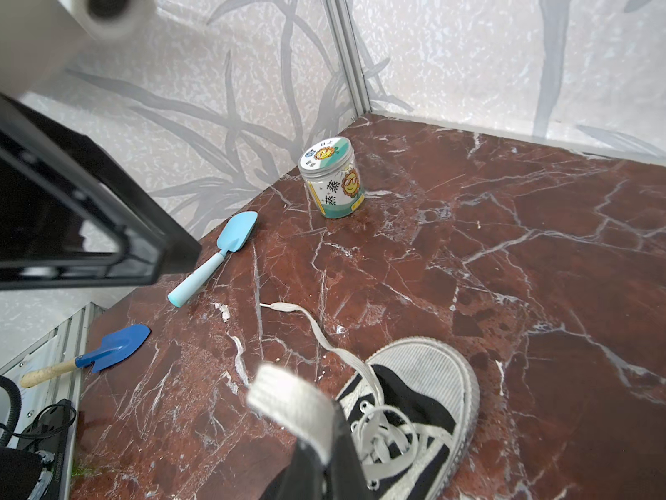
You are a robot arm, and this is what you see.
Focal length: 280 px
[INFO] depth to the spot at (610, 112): 35.8 cm.
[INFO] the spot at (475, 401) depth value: 21.2 cm.
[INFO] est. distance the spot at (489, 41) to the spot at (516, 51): 4.1 cm.
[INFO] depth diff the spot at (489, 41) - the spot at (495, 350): 16.1 cm.
